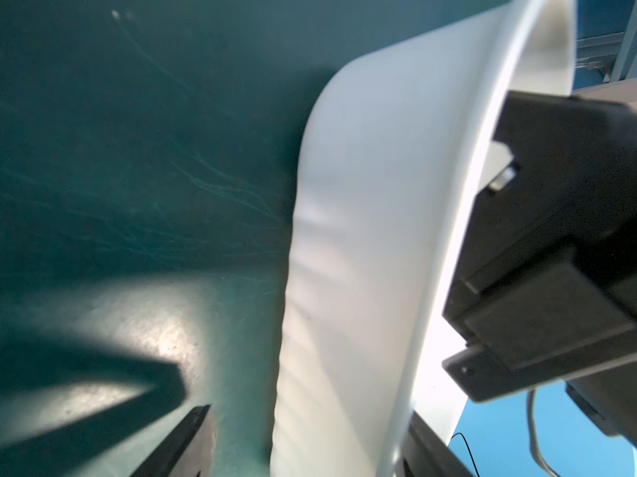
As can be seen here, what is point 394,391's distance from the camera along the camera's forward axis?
66 mm

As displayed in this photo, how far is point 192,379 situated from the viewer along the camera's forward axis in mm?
97

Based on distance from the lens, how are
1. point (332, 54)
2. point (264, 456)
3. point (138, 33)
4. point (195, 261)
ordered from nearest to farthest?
point (138, 33) < point (195, 261) < point (332, 54) < point (264, 456)

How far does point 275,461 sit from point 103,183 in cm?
13.6

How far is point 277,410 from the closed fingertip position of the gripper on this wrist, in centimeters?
3.8

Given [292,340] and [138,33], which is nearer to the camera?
[138,33]

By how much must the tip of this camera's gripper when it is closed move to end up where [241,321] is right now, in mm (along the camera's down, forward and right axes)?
(-22, 15, -27)

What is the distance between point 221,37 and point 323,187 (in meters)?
0.05

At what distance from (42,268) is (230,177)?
53 mm

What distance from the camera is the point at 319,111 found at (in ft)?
0.30

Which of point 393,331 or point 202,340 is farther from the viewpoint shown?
point 202,340

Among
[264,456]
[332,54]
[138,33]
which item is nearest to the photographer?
[138,33]

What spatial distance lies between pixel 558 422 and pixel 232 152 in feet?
2.69

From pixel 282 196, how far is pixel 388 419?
0.255 feet

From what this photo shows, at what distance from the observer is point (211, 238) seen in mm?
88

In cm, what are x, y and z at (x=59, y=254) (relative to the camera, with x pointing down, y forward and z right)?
(0.3, 6.0, -6.2)

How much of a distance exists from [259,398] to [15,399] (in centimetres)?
9.1

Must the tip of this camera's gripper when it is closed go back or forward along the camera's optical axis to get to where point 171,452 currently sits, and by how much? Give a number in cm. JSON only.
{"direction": "back", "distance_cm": 2.8}

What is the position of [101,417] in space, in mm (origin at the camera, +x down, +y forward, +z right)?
(52, 76, -67)

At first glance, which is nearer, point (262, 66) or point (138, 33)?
point (138, 33)

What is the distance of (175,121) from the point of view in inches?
2.84

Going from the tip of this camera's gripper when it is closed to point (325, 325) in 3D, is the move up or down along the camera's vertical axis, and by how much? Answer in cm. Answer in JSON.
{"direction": "up", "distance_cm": 2.8}

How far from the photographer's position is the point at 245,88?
8.4cm

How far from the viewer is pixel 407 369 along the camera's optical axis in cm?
6.3

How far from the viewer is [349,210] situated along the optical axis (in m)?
0.08

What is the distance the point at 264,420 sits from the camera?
0.14m

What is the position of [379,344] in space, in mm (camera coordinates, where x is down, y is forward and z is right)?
(26, 69, 16)
